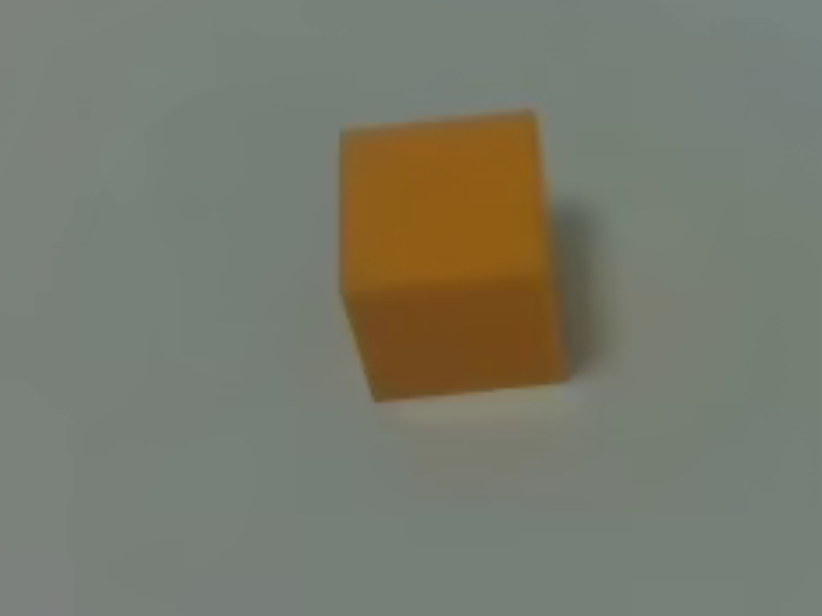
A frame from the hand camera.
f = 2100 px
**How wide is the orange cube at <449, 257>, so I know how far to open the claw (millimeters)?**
40 mm

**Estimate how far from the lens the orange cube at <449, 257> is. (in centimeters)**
38.9 cm

